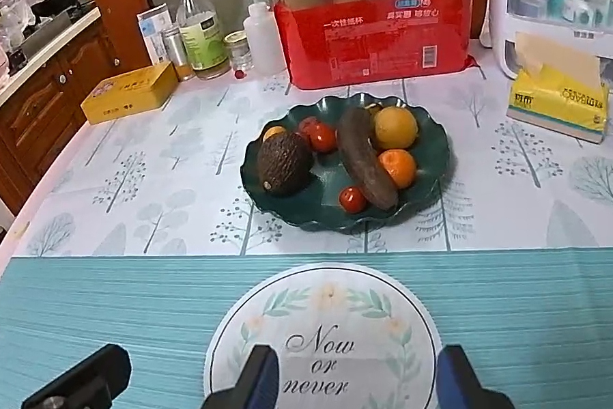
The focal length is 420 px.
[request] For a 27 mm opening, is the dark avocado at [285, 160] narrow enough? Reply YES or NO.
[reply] NO.
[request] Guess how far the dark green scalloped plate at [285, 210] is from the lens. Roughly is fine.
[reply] 43 cm.
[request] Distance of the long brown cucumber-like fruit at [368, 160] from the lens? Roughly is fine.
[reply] 41 cm.
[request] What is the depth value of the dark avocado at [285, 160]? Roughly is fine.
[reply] 43 cm.
